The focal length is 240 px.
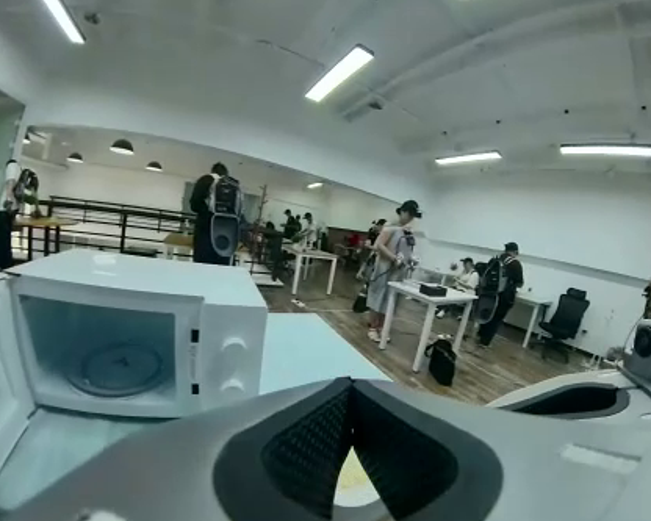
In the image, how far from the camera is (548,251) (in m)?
3.135

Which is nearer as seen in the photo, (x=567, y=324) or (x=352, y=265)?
(x=567, y=324)

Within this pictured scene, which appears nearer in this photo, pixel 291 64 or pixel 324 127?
pixel 291 64

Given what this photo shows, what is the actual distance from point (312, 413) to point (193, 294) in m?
0.320

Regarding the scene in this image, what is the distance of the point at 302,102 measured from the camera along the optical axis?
12.583 feet

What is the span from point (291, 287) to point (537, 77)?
490.6 centimetres

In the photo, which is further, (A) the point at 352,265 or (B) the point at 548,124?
(A) the point at 352,265

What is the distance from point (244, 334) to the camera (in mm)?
340

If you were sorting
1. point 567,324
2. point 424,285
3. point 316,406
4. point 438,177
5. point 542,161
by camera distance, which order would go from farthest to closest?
1. point 438,177
2. point 542,161
3. point 567,324
4. point 424,285
5. point 316,406

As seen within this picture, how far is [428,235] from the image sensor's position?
5542mm

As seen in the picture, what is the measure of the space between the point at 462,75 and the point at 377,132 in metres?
2.359

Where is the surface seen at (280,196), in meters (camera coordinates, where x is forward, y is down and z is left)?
(5.024, -1.390, 0.978)

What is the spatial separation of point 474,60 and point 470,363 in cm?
359.6

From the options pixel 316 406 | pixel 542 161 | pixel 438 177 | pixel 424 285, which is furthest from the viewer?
pixel 438 177

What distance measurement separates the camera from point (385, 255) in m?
2.436

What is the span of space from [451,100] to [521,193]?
93.26 inches

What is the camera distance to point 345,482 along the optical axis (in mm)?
289

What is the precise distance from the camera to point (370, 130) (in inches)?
178.82

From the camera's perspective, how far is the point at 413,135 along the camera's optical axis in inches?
167.71

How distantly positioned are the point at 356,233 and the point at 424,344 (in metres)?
3.697

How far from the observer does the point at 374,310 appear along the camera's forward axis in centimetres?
258.6

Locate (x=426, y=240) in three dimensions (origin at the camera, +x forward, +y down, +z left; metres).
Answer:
(5.604, -0.527, -2.546)

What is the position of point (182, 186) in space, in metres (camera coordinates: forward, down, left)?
(4.180, -1.415, 2.790)
